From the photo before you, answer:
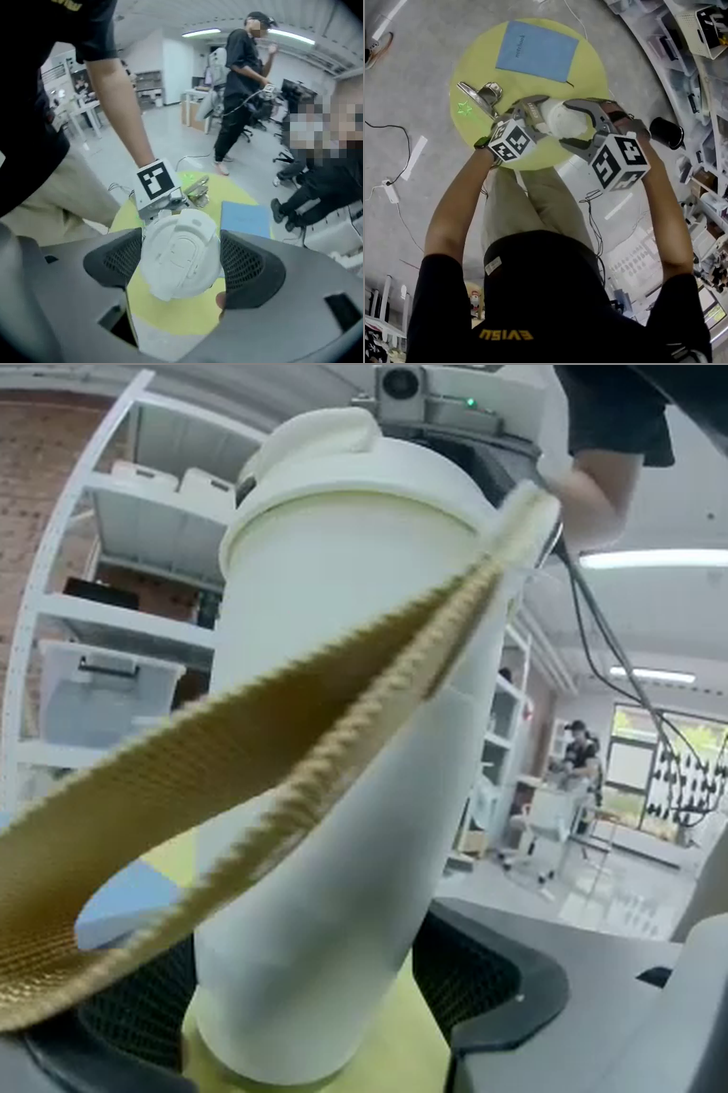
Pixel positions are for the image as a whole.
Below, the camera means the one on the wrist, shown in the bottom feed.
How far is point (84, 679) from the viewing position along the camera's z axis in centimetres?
55.9

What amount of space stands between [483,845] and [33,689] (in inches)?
115.70

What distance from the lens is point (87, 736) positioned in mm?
595

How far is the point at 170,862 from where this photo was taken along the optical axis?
0.199m

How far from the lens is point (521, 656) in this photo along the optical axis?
2538 mm

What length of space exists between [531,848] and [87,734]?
321.2 cm

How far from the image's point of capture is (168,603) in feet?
3.927

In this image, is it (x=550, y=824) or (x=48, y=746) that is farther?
(x=550, y=824)

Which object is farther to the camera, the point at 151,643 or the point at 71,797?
the point at 151,643

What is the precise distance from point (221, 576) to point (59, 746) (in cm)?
105.9

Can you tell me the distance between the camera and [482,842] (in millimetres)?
2074

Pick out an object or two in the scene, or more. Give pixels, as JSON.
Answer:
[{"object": "white bottle", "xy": [348, 719]}]

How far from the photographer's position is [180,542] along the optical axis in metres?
0.899

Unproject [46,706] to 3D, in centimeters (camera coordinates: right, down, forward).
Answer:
(-85.9, -9.6, 50.1)

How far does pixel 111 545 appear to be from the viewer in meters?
0.849

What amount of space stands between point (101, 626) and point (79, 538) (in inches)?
35.57

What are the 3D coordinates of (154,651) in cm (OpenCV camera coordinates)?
(-78.1, -32.6, 91.1)

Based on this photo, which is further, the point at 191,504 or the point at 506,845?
the point at 506,845
